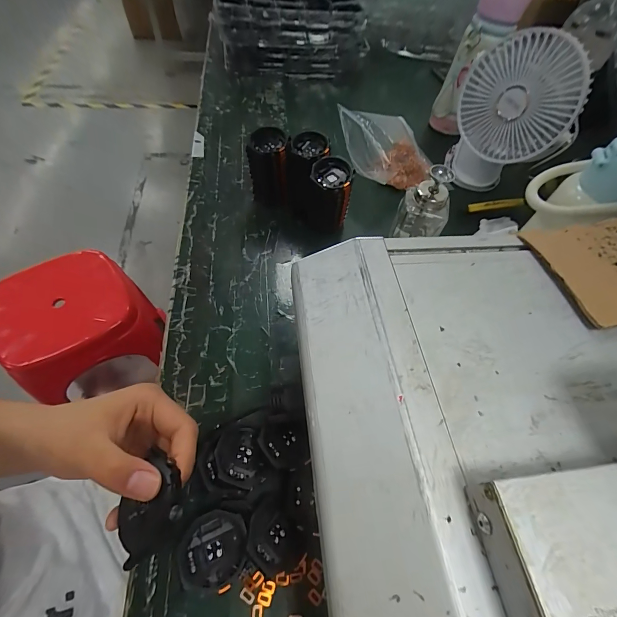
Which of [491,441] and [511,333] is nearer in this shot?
[491,441]

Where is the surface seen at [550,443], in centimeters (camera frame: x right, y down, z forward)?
(13.0, 7.3, 17.2)

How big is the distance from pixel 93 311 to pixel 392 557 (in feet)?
2.566

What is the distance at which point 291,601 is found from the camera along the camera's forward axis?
0.236m

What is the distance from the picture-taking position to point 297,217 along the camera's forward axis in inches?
17.19

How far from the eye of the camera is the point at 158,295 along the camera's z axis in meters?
1.506

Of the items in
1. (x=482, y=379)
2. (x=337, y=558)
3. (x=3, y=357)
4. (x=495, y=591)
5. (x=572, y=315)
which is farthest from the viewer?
(x=3, y=357)

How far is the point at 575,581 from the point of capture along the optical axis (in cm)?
12.1

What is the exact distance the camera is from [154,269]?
1478mm

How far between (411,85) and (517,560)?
1028mm

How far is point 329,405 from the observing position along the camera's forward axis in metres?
0.193

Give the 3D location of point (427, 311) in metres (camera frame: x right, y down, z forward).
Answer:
(0.078, 0.002, 0.210)

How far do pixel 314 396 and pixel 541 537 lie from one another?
0.398ft

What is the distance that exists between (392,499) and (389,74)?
94.9cm

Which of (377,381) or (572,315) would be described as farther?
(572,315)

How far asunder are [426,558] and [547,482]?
0.063 m

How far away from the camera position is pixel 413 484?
0.513 ft

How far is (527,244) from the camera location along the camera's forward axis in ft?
0.838

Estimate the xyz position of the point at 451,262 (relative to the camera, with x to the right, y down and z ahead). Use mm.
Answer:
(107, -34, 238)

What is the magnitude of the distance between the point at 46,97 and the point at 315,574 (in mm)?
2856

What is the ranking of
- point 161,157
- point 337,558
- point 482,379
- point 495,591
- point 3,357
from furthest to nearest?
point 161,157
point 3,357
point 482,379
point 337,558
point 495,591

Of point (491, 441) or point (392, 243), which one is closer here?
point (491, 441)

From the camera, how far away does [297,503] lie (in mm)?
251
